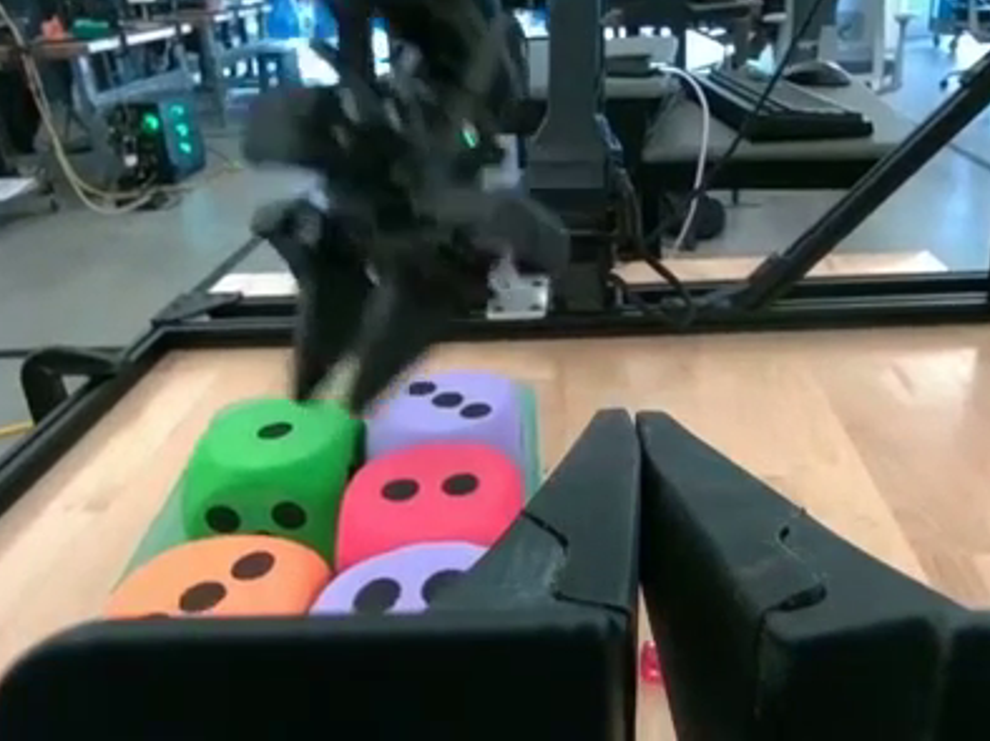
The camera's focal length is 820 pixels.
forward gap from fingertips along the tool axis to the green die ... 0.260 m
vertical error from the tool axis to the green die, wrist view ... down: 0.154 m
required lateral move for the big dice at (458, 405) ... left
gripper approach offset of the big dice at (458, 405) ... 0.296 m
the green die side relative to gripper (left/right) ... left
